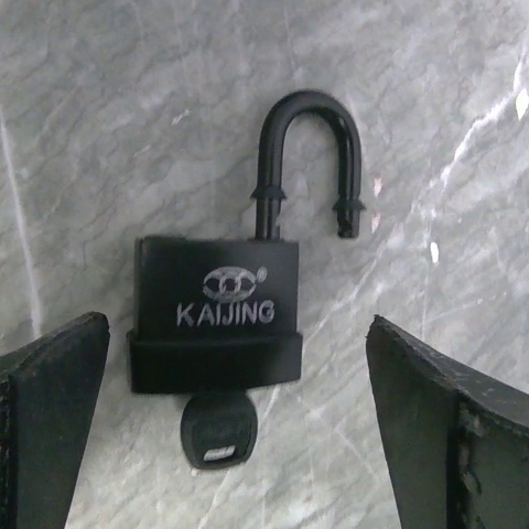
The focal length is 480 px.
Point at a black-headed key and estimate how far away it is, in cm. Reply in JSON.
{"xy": [220, 431], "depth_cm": 15.9}
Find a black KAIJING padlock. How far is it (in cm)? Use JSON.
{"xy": [215, 313], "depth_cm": 14.6}
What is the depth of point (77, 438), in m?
0.123
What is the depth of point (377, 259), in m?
0.192
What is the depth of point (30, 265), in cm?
15.3
